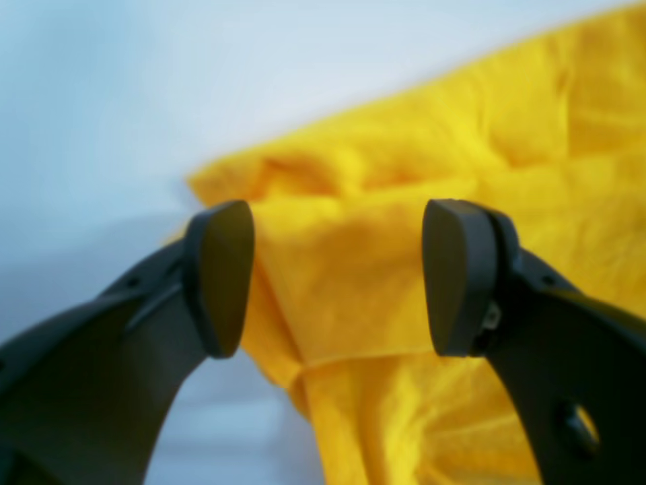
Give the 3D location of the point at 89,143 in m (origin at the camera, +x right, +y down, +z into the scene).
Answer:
(-0.109, -0.046, 0.178)

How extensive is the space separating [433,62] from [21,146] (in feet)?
0.649

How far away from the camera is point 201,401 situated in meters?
0.197

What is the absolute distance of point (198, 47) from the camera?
0.157 metres

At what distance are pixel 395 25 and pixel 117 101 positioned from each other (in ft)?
0.410

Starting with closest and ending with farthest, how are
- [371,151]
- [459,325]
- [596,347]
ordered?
1. [596,347]
2. [459,325]
3. [371,151]

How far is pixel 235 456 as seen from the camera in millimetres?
202

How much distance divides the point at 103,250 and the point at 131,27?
0.103 metres

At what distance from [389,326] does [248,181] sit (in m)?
0.089

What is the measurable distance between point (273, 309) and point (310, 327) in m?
0.018

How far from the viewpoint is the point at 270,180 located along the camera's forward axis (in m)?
0.162

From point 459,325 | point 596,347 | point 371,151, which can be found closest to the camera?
point 596,347

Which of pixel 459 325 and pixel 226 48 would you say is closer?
pixel 459 325

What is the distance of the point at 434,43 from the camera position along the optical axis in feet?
0.453

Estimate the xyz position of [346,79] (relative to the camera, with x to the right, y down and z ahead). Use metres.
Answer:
(0.010, -0.065, 0.147)

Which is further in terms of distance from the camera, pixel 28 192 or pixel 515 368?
pixel 28 192

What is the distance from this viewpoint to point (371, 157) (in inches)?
5.94

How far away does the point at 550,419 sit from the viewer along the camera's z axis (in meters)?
0.069

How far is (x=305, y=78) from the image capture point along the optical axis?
0.150 meters

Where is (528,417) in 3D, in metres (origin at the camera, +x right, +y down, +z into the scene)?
(0.045, 0.038, 0.076)

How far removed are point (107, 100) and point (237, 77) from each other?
2.49 inches

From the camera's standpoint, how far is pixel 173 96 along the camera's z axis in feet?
0.536

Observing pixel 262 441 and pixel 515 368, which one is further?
pixel 262 441
